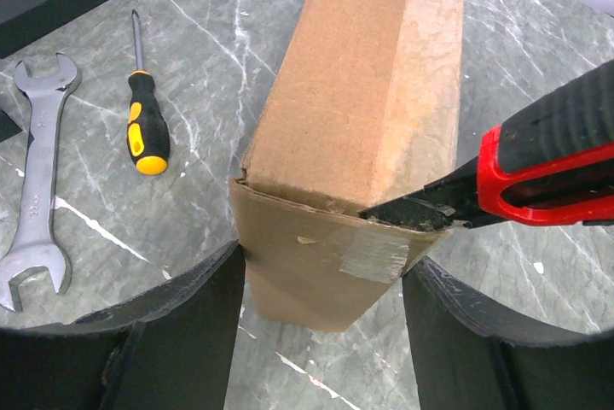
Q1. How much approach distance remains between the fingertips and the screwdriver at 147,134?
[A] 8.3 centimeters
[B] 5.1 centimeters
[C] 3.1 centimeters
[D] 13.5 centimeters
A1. D

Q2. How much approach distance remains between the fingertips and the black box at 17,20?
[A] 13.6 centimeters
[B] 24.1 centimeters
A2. B

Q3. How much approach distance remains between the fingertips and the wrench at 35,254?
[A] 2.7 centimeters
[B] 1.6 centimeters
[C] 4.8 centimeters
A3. C

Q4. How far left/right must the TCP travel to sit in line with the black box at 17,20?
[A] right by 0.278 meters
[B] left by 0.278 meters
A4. B

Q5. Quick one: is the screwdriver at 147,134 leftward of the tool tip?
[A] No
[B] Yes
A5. B

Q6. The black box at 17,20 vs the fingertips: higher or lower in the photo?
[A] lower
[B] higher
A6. B

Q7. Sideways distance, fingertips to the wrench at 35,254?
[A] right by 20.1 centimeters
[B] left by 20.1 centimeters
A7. B

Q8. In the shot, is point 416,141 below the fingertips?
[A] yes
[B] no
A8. B

